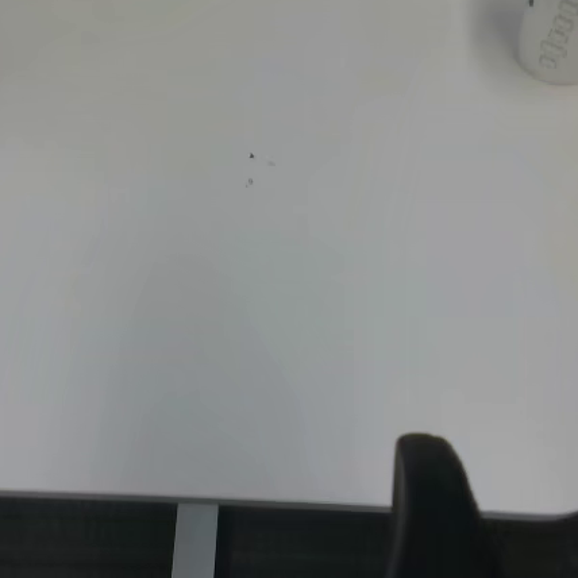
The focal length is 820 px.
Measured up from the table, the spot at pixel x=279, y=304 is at 0.0 centimeters.
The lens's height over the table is 48.3 centimeters.
